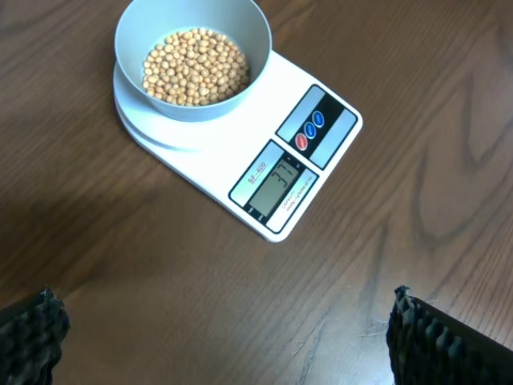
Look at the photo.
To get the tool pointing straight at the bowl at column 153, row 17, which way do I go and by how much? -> left by 2.5 inches, up by 3.0 inches
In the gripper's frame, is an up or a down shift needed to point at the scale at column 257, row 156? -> down
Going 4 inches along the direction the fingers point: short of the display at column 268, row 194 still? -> yes
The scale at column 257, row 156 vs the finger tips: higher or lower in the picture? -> higher
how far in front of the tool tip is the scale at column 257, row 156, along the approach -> 8.7 inches
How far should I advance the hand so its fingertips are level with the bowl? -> 10.1 inches
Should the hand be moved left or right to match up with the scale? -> right
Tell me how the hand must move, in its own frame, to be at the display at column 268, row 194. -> right by 1.4 inches, down by 2.4 inches, forward by 7.9 inches
